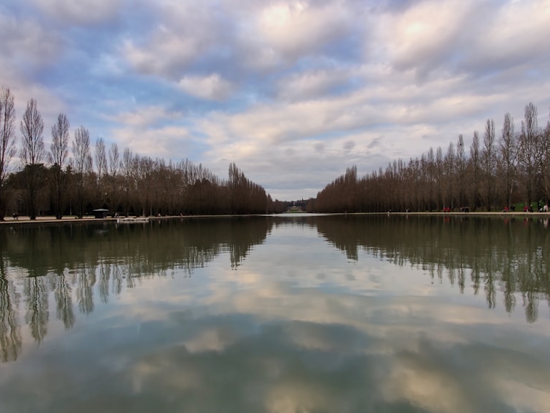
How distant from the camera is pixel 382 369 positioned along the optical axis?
3784 millimetres

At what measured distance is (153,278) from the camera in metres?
9.04

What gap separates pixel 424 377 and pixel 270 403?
1.62m

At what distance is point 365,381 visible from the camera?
3.56 metres

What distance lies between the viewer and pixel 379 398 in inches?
127

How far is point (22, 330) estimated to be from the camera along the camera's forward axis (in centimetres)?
544

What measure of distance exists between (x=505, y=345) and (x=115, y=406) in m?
4.47

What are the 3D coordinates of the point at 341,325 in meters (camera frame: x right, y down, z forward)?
(0.98, 1.75, 5.22)

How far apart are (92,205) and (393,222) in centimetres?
5035

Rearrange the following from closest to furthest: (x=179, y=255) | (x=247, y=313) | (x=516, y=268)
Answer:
(x=247, y=313) → (x=516, y=268) → (x=179, y=255)

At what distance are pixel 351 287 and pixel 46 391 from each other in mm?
5535

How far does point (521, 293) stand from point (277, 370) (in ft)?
18.2

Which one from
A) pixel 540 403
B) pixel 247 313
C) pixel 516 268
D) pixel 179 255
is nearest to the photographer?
pixel 540 403

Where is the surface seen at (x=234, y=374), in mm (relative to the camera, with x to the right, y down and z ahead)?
(-430, 1790, 3818)

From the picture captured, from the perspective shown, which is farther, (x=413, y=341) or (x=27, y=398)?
(x=413, y=341)

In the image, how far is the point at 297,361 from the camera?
4.07 m

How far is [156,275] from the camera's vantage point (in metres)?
9.44

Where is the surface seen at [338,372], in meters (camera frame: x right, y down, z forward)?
(0.68, 1.77, 3.77)

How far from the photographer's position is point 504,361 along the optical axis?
3939 mm

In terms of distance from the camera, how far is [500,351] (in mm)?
4196

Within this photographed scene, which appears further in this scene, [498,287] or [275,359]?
[498,287]

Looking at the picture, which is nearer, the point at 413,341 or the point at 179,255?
the point at 413,341

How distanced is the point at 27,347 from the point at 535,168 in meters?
54.6
